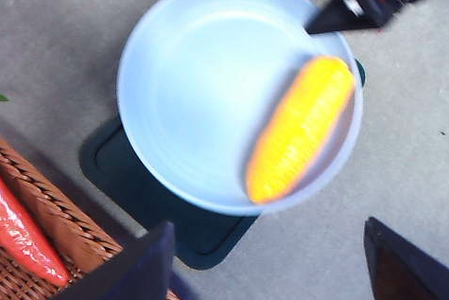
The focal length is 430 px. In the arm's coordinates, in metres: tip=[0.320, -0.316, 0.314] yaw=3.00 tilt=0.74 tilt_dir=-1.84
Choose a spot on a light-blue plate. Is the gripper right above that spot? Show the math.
Light-blue plate: at (198, 81)
Spot straight below the gripper: (238, 276)
Gap right in the image: about -0.043 m
Gap up in the image: about 0.170 m
Image right, in the arm's axes = (cos(yaw), sin(yaw)) = (cos(3.00), sin(3.00)) = (-0.990, 0.141)
Image up, in the arm's axes = (-sin(yaw), cos(yaw)) = (-0.141, -0.990)
Move = gap right * image right + gap up * image up = -0.043 * (-0.990, 0.141) + 0.170 * (-0.141, -0.990) = (0.019, -0.174) m
Goal = tip + move = (0.320, -0.316) + (0.019, -0.174) = (0.339, -0.490) m
Distance to move = sqrt(0.019^2 + (-0.174)^2) = 0.175 m
Lined up (within 0.02 m)? 0.175 >= 0.02, so no
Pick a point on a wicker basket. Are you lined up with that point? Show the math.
Wicker basket: at (18, 279)
Spot straight below the gripper: (238, 276)
Gap right in the image: about -0.182 m
Gap up in the image: about -0.003 m
Image right, in the arm's axes = (cos(yaw), sin(yaw)) = (cos(3.00), sin(3.00)) = (-0.990, 0.141)
Image up, in the arm's axes = (-sin(yaw), cos(yaw)) = (-0.141, -0.990)
Move = gap right * image right + gap up * image up = -0.182 * (-0.990, 0.141) + (-0.003) * (-0.141, -0.990) = (0.181, -0.023) m
Goal = tip + move = (0.320, -0.316) + (0.181, -0.023) = (0.501, -0.339) m
Distance to move = sqrt(0.181^2 + (-0.023)^2) = 0.182 m
Lined up (within 0.02 m)? 0.182 >= 0.02, so no
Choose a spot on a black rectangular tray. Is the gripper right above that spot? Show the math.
Black rectangular tray: at (122, 175)
Spot straight below the gripper: (238, 276)
Gap right in the image: about -0.109 m
Gap up in the image: about 0.087 m
Image right, in the arm's axes = (cos(yaw), sin(yaw)) = (cos(3.00), sin(3.00)) = (-0.990, 0.141)
Image up, in the arm's axes = (-sin(yaw), cos(yaw)) = (-0.141, -0.990)
Move = gap right * image right + gap up * image up = -0.109 * (-0.990, 0.141) + 0.087 * (-0.141, -0.990) = (0.096, -0.101) m
Goal = tip + move = (0.320, -0.316) + (0.096, -0.101) = (0.416, -0.417) m
Distance to move = sqrt(0.096^2 + (-0.101)^2) = 0.139 m
Lined up (within 0.02 m)? 0.139 >= 0.02, so no
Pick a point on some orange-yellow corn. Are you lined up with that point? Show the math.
Orange-yellow corn: at (302, 128)
Spot straight below the gripper: (238, 276)
Gap right in the image: about 0.050 m
Gap up in the image: about 0.118 m
Image right, in the arm's axes = (cos(yaw), sin(yaw)) = (cos(3.00), sin(3.00)) = (-0.990, 0.141)
Image up, in the arm's axes = (-sin(yaw), cos(yaw)) = (-0.141, -0.990)
Move = gap right * image right + gap up * image up = 0.050 * (-0.990, 0.141) + 0.118 * (-0.141, -0.990) = (-0.066, -0.110) m
Goal = tip + move = (0.320, -0.316) + (-0.066, -0.110) = (0.254, -0.426) m
Distance to move = sqrt((-0.066)^2 + (-0.110)^2) = 0.128 m
Lined up (within 0.02 m)? 0.128 >= 0.02, so no
